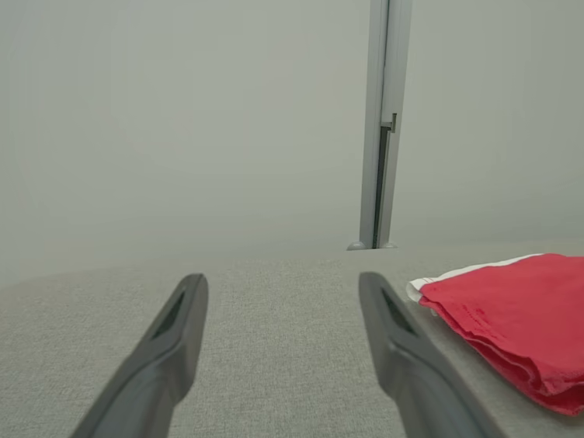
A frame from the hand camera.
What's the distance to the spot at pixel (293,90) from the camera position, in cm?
around 71.2 cm

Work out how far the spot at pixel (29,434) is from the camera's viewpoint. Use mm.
around 233 mm

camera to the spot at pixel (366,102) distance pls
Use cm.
around 72.7 cm

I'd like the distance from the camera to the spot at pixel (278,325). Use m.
around 0.330 m

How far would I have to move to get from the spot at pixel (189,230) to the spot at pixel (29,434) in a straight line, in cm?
around 57.0 cm

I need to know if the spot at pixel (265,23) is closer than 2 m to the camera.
yep

